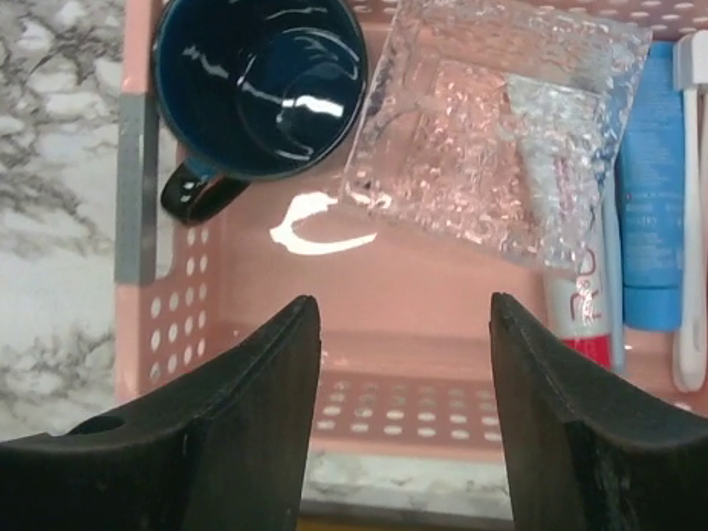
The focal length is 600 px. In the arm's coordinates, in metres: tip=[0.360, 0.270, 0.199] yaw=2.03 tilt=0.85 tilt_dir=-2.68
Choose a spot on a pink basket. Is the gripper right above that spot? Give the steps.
Pink basket: at (404, 386)
Going straight down, the gripper lands at: (425, 261)
Gap right in the picture: about -0.012 m
Gap up in the picture: about -0.065 m
Picture right, in the arm's axes = (cos(yaw), sin(yaw)) = (cos(2.03), sin(2.03)) = (-0.443, 0.896)
Picture up, in the arm's axes = (-sin(yaw), cos(yaw)) = (-0.896, -0.443)
Move = gap right * picture right + gap up * picture up = -0.012 * (-0.443, 0.896) + (-0.065) * (-0.896, -0.443) = (0.064, 0.018) m
Goal = tip + move = (0.360, 0.270) + (0.064, 0.018) = (0.424, 0.288) m
Distance to move = sqrt(0.064^2 + 0.018^2) = 0.066 m
Lined up (within 0.02 m)? 0.066 >= 0.02, so no
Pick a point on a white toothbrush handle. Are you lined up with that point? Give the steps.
White toothbrush handle: at (690, 355)
Going straight down, the gripper lands at: (425, 261)
Gap right in the picture: about 0.140 m
Gap up in the picture: about -0.051 m
Picture right, in the arm's axes = (cos(yaw), sin(yaw)) = (cos(2.03), sin(2.03)) = (-0.443, 0.896)
Picture up, in the arm's axes = (-sin(yaw), cos(yaw)) = (-0.896, -0.443)
Move = gap right * picture right + gap up * picture up = 0.140 * (-0.443, 0.896) + (-0.051) * (-0.896, -0.443) = (-0.016, 0.148) m
Goal = tip + move = (0.360, 0.270) + (-0.016, 0.148) = (0.344, 0.418) m
Distance to move = sqrt((-0.016)^2 + 0.148^2) = 0.149 m
Lined up (within 0.02 m)? 0.149 >= 0.02, so no
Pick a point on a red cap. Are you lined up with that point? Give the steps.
Red cap: at (598, 345)
Going straight down, the gripper lands at: (425, 261)
Gap right in the picture: about 0.088 m
Gap up in the picture: about -0.041 m
Picture right, in the arm's axes = (cos(yaw), sin(yaw)) = (cos(2.03), sin(2.03)) = (-0.443, 0.896)
Picture up, in the arm's axes = (-sin(yaw), cos(yaw)) = (-0.896, -0.443)
Move = gap right * picture right + gap up * picture up = 0.088 * (-0.443, 0.896) + (-0.041) * (-0.896, -0.443) = (-0.002, 0.097) m
Goal = tip + move = (0.360, 0.270) + (-0.002, 0.097) = (0.358, 0.367) m
Distance to move = sqrt((-0.002)^2 + 0.097^2) = 0.097 m
Lined up (within 0.02 m)? 0.097 >= 0.02, so no
